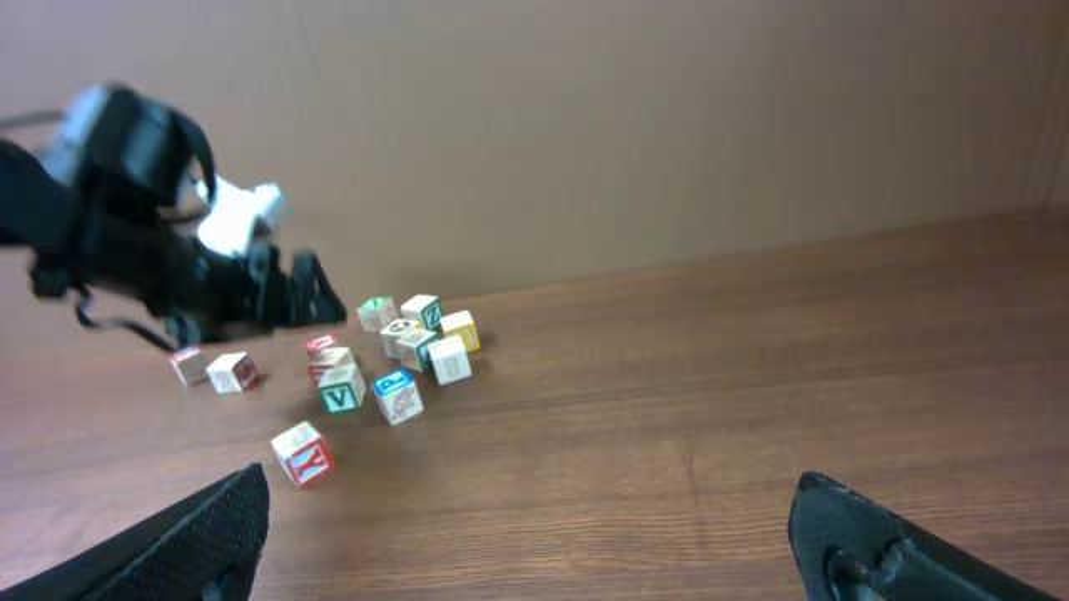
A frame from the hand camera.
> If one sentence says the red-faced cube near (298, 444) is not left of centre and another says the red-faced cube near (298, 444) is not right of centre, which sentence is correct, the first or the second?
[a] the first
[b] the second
[b] the second
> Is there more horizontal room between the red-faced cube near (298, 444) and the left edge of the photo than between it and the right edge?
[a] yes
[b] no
[b] no
